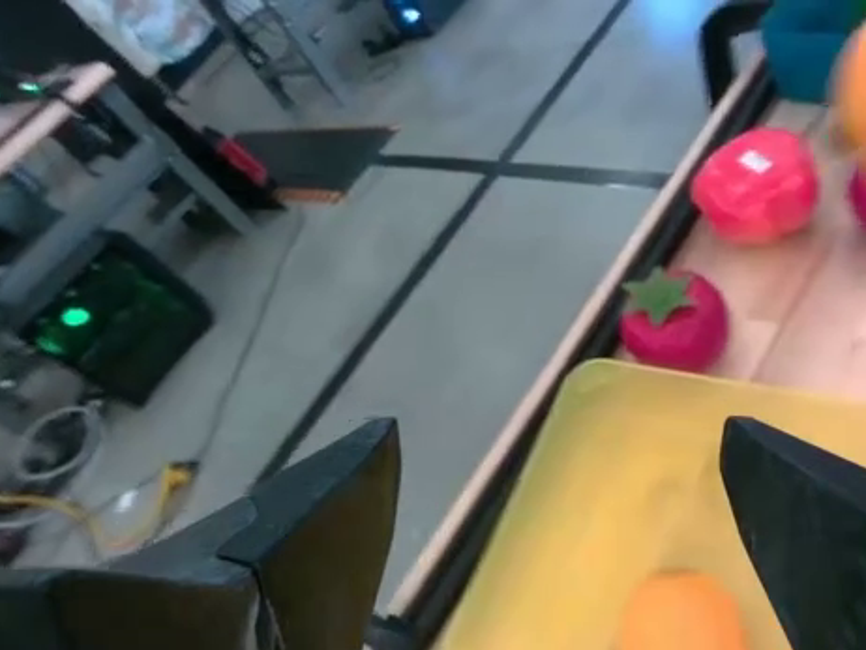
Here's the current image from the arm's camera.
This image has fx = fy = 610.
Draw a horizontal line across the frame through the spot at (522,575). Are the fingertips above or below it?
In the frame, the fingertips are above the spot at (522,575).
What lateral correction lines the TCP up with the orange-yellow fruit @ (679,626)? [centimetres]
Roughly 6.7 centimetres to the right.
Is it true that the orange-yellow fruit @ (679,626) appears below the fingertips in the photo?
Yes.
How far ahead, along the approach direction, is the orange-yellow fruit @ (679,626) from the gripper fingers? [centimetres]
11.2 centimetres ahead.
